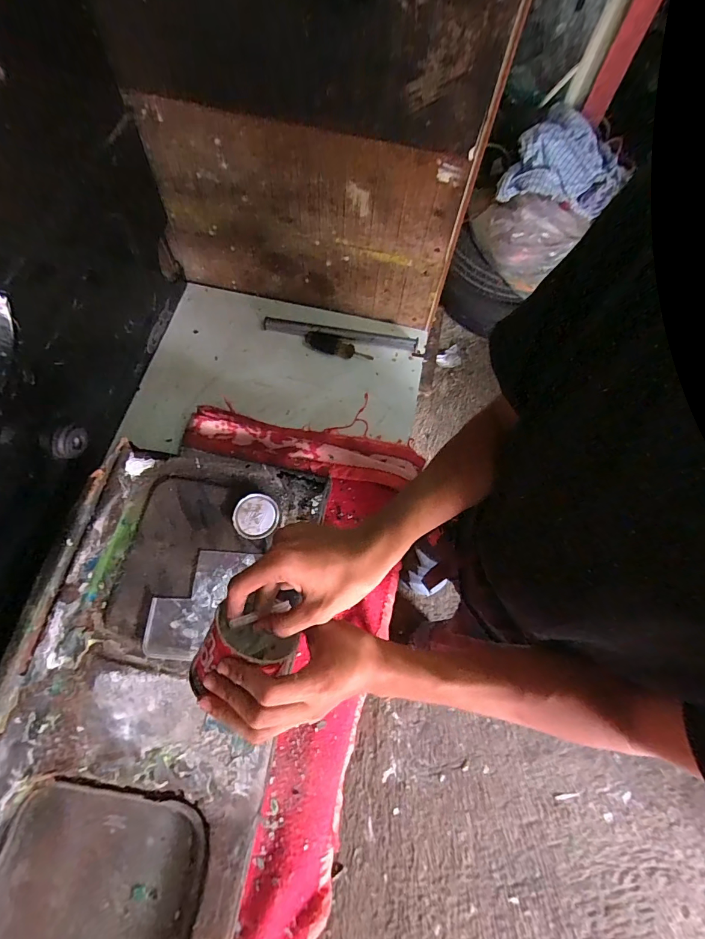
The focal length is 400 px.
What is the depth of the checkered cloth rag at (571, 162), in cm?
123.4
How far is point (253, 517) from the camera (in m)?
0.65
